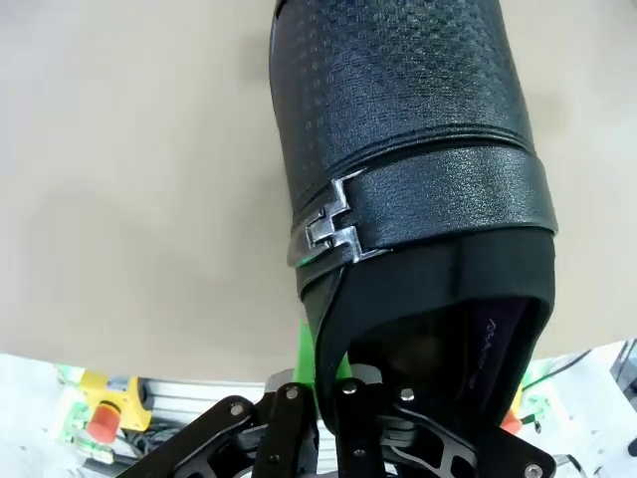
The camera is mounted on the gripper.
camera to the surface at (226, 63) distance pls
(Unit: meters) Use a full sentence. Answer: From the viewpoint of this photo, the surface at (226, 63) is 0.145 m away.
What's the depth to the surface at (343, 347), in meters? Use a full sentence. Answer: Measured from the camera, the surface at (343, 347) is 0.097 m away.
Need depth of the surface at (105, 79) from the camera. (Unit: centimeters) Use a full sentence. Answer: Relative to the camera, the surface at (105, 79) sits at a depth of 14.0 cm.
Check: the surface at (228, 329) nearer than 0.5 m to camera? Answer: Yes.
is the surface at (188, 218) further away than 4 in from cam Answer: Yes.
